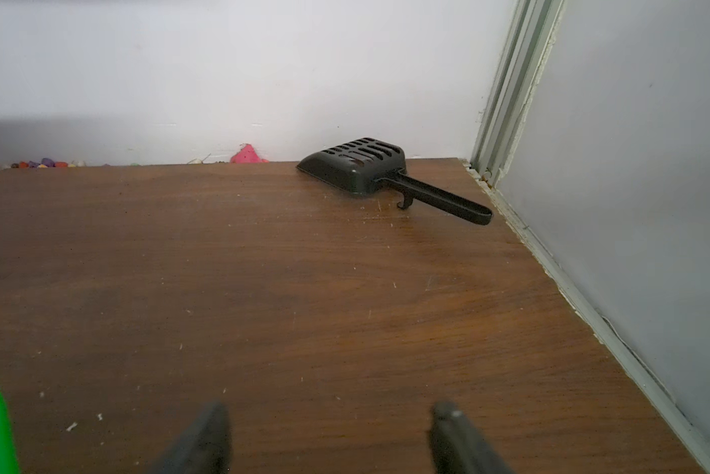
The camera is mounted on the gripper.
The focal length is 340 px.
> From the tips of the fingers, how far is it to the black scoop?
29.7 centimeters
